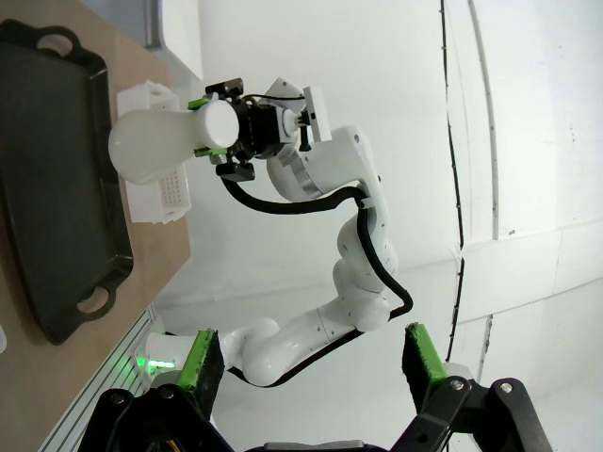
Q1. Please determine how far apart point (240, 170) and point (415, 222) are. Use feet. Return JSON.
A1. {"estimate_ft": 4.1}

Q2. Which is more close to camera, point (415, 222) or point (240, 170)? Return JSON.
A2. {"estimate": "point (240, 170)"}

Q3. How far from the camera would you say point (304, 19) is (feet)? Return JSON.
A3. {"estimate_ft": 4.1}

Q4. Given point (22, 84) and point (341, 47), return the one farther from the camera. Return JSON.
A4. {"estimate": "point (341, 47)"}

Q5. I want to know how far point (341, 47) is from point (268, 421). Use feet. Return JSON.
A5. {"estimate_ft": 6.6}

